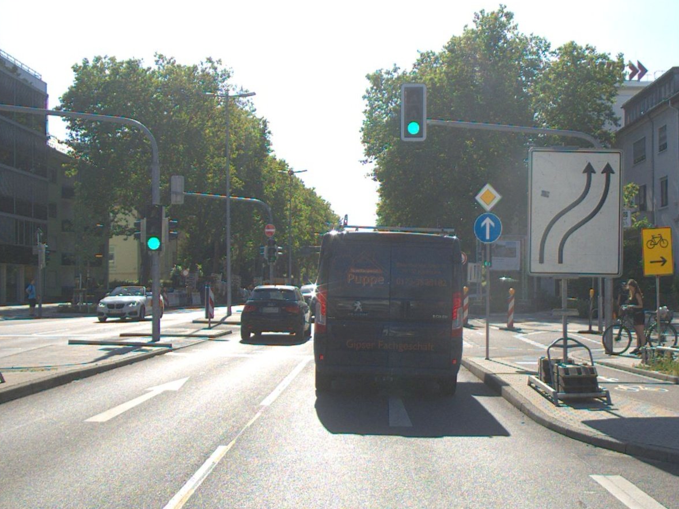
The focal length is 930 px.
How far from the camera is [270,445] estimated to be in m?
8.51

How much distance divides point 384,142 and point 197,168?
19.1 meters

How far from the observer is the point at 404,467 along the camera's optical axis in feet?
25.3

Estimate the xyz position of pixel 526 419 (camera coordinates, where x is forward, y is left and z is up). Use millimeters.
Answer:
(10518, -2137, -1796)

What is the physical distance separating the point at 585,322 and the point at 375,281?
27.5 m

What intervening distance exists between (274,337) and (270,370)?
33.2 feet

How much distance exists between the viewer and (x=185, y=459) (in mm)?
7947

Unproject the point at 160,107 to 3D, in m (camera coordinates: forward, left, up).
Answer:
(69.13, 13.04, 10.25)

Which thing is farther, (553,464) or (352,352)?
(352,352)

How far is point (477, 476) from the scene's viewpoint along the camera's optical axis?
7156 mm

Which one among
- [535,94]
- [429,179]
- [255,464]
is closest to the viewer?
[255,464]

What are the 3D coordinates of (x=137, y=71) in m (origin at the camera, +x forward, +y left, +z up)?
(70.42, 14.99, 13.01)

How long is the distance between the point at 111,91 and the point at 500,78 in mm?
27933

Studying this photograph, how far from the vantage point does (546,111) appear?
6539 cm

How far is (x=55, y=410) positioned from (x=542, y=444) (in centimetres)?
569

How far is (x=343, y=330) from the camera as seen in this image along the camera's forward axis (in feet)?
40.0

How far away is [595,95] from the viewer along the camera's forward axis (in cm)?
6526

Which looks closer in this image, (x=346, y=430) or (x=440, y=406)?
(x=346, y=430)

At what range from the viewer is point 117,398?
39.4 feet

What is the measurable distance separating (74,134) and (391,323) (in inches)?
2480

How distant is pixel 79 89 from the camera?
226ft

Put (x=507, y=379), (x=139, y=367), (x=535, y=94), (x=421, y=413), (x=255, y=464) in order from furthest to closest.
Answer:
(x=535, y=94) > (x=139, y=367) > (x=507, y=379) > (x=421, y=413) > (x=255, y=464)

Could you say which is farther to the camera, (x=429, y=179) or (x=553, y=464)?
(x=429, y=179)
